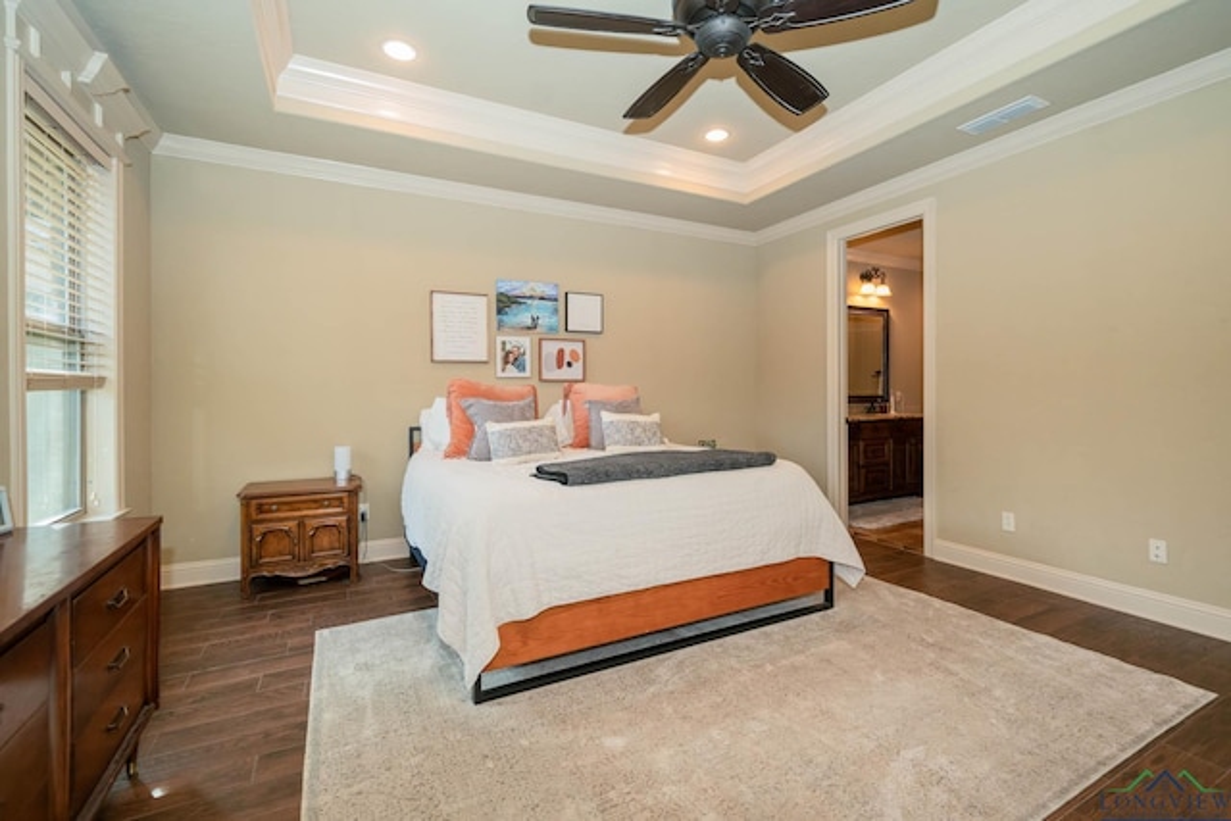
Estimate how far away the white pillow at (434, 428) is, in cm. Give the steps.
Edges: (435, 397), (442, 452)
Actual size ≈ 37.7 cm
Size in the image = sqrt((442 - 435)^2 + (452 - 397)^2) = 55 px
Focal length ≈ 550 px
Depth = focal length * actual size / size in the image = 550 * 37.7 / 55 = 377.0 cm
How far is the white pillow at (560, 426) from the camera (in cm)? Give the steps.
Edges: (548, 409), (570, 445)
Actual size ≈ 31.1 cm
Size in the image = sqrt((570 - 548)^2 + (445 - 409)^2) = 42 px
Depth = focal length * actual size / size in the image = 550 * 31.1 / 42 = 407.3 cm
